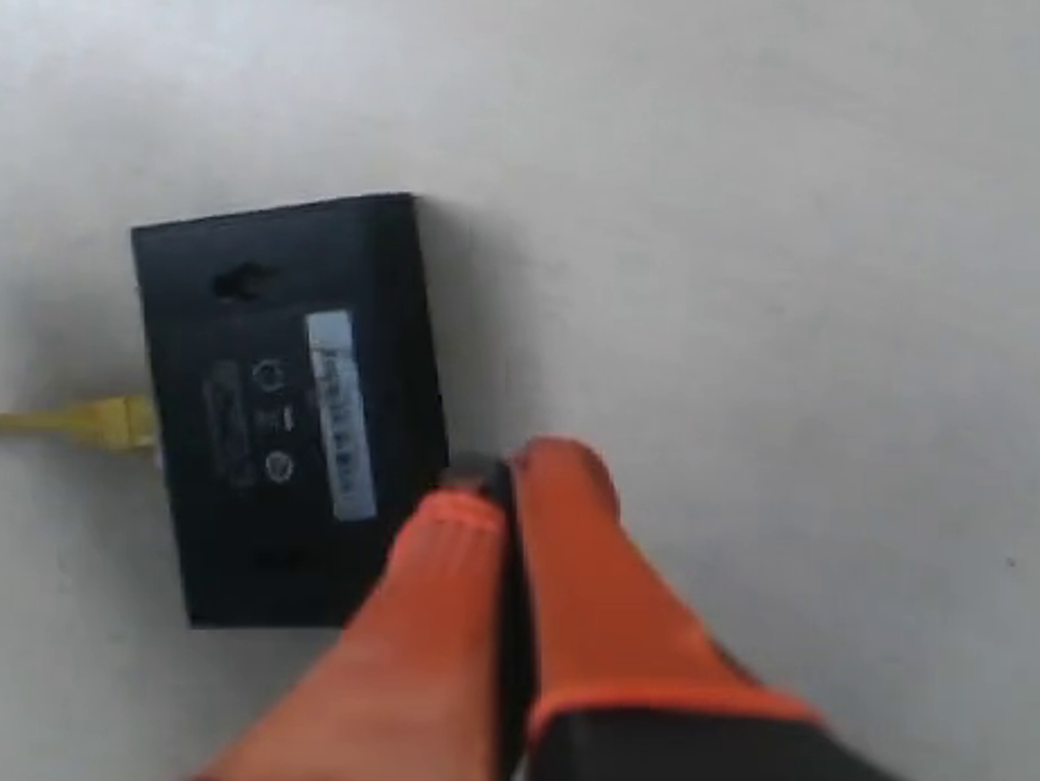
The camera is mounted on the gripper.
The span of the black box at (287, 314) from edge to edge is 5.8 cm.
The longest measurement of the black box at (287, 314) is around 8.2 cm.
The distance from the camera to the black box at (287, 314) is 22.2 cm.
